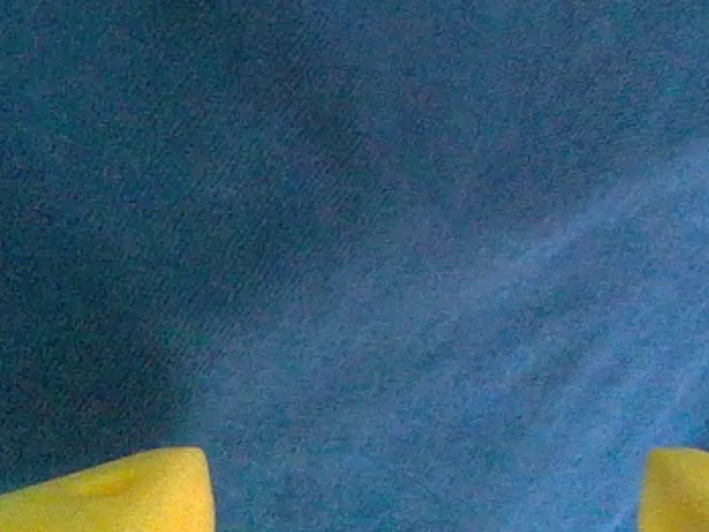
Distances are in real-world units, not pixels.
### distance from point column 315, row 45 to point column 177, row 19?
Around 1.8 cm.

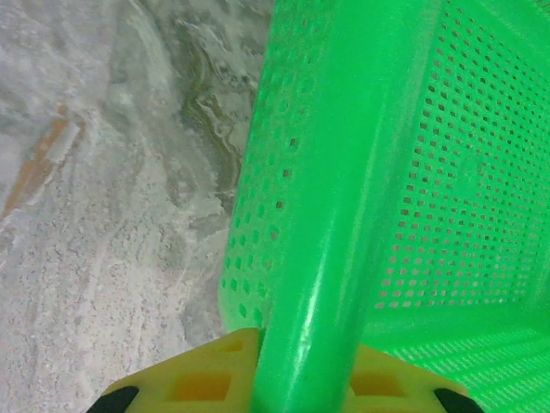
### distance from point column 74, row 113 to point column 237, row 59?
Around 8.5 cm.

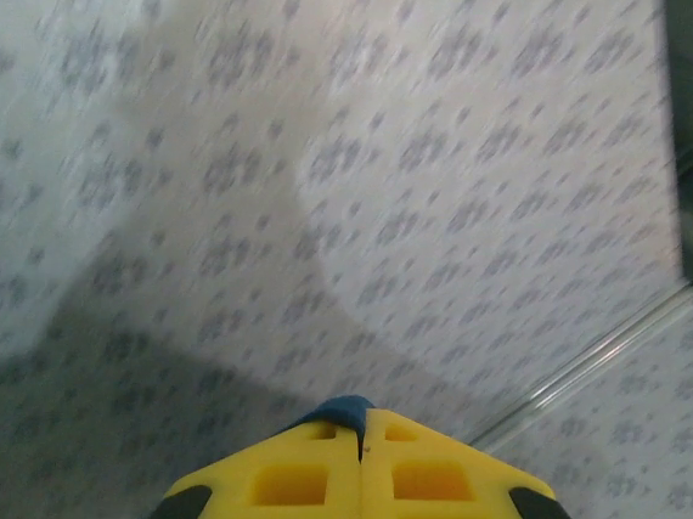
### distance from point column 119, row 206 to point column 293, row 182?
Around 13.6 cm.

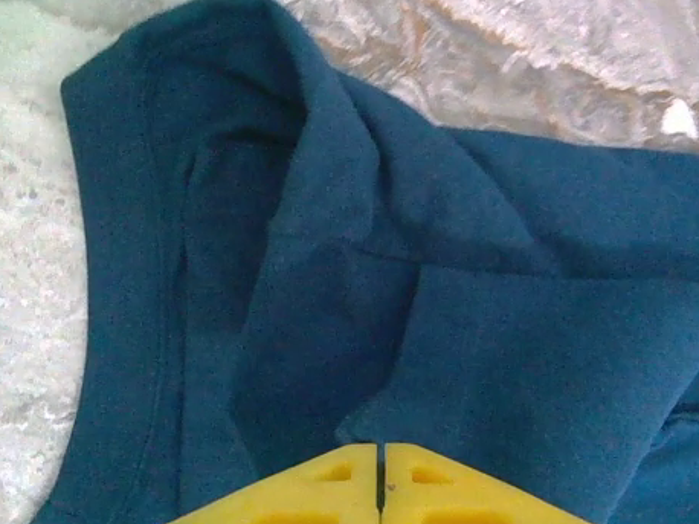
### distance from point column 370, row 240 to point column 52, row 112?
Around 11.2 cm.

